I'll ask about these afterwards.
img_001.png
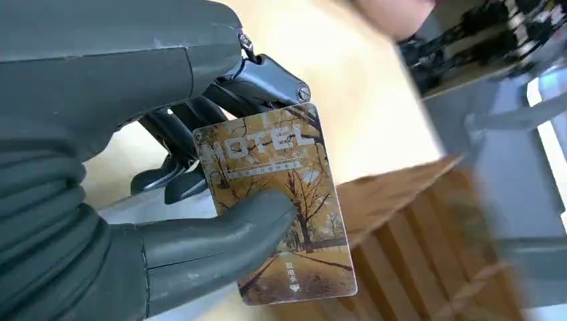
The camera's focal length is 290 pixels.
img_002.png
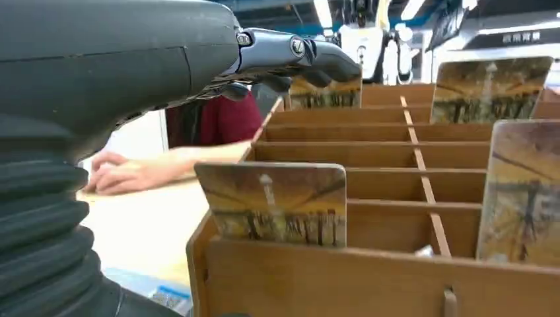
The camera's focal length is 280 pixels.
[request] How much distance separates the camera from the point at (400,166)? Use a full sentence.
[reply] The photo places the point at (400,166) at a depth of 16.2 centimetres.
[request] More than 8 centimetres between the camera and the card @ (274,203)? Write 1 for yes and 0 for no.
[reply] 1
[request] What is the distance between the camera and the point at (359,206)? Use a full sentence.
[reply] The depth of the point at (359,206) is 12.6 centimetres.
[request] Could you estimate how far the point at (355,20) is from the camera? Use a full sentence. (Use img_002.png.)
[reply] The point at (355,20) is at a depth of 204.8 centimetres.
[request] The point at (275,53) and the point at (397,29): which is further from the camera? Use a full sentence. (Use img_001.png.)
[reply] Of the point at (275,53) and the point at (397,29), the camera is farther from the point at (397,29).
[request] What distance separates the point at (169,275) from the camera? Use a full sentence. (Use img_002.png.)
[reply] Measured from the camera, the point at (169,275) is 21.2 centimetres away.
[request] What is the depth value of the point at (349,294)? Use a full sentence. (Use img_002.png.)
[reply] The point at (349,294) appears at a camera distance of 10.9 centimetres.
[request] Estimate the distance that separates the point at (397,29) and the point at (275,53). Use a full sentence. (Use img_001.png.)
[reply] Taking depth into account, the point at (397,29) and the point at (275,53) are 30.6 centimetres apart.
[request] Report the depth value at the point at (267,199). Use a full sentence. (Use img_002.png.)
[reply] The point at (267,199) is at a depth of 10.5 centimetres.
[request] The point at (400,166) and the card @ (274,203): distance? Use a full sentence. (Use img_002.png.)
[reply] The vector from the point at (400,166) to the card @ (274,203) has a length of 9.1 centimetres.
